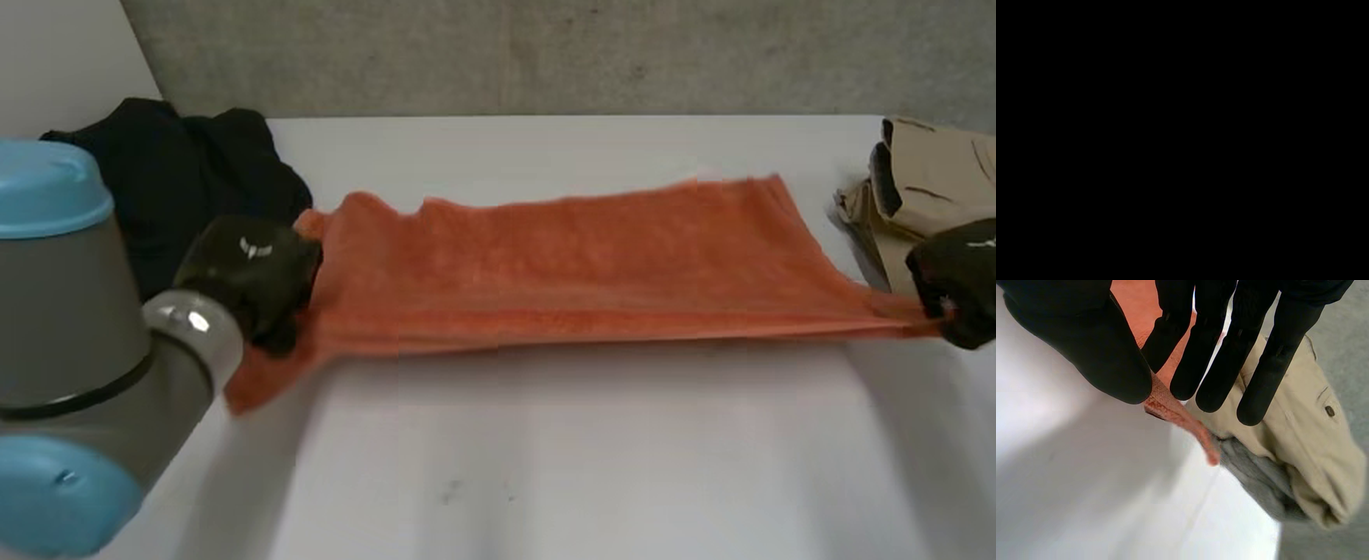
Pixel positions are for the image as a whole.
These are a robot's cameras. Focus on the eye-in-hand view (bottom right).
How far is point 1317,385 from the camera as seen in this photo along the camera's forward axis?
323 mm

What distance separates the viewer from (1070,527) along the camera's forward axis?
0.557ft

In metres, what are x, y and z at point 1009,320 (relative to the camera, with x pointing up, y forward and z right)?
(0.092, 0.213, -0.160)

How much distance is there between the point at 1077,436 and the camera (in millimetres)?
202

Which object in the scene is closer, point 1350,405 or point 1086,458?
point 1086,458

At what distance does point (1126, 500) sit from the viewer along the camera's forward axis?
0.203m

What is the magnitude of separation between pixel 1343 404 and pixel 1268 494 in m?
0.474

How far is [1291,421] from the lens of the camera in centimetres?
23.9

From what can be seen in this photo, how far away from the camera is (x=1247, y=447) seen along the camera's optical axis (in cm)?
26.3

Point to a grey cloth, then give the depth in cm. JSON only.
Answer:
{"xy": [1252, 469], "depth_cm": 28.5}

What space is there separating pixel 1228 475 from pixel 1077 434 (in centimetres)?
18.9

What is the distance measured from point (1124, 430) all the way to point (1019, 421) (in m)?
0.089

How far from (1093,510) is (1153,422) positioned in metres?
0.112

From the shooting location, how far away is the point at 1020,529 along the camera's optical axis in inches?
5.98

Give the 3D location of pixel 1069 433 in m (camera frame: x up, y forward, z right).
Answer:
(-0.014, 0.199, -0.097)

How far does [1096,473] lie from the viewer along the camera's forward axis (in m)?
0.198

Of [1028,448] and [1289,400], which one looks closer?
[1028,448]

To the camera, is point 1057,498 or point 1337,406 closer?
point 1057,498
